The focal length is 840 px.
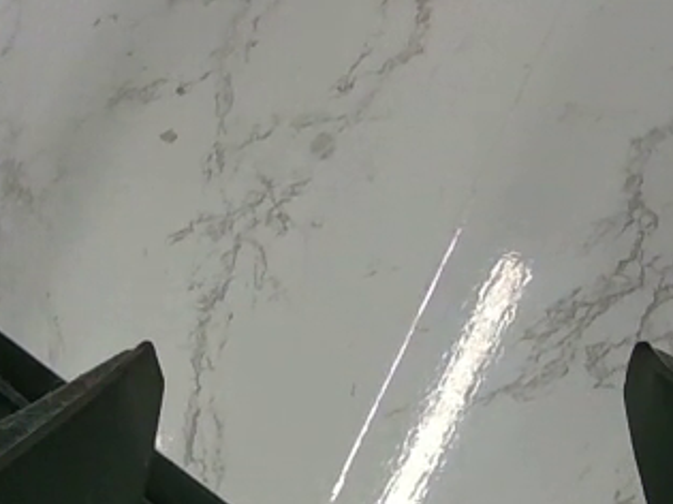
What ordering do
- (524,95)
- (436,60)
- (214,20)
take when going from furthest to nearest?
(214,20), (436,60), (524,95)

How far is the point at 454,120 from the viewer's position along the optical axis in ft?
1.205

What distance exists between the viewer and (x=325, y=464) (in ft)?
1.211

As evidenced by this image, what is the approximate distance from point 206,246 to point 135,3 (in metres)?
0.152

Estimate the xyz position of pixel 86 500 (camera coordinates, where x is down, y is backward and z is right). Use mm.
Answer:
(34, -118, -34)

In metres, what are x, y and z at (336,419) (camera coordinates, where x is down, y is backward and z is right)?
(0.074, -0.370, 0.001)

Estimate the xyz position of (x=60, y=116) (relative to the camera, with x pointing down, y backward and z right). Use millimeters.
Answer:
(-77, -483, -154)

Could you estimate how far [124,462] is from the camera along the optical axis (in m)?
0.134

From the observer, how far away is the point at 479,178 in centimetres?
35.7

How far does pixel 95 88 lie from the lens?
47.4 centimetres

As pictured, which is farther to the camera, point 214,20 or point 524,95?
point 214,20

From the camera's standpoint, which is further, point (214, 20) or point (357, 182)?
point (214, 20)

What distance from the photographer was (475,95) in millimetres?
364

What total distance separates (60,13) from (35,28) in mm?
21

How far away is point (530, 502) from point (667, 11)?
206 millimetres

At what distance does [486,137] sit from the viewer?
1.177 ft

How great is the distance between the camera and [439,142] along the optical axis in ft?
1.211

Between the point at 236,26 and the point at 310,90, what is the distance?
0.062 meters

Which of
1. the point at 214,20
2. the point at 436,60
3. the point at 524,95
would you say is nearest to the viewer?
the point at 524,95

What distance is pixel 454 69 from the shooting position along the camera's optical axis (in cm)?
37.1

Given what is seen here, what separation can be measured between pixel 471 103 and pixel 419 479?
0.163m

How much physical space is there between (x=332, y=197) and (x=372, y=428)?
107 mm

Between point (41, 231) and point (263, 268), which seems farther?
point (41, 231)
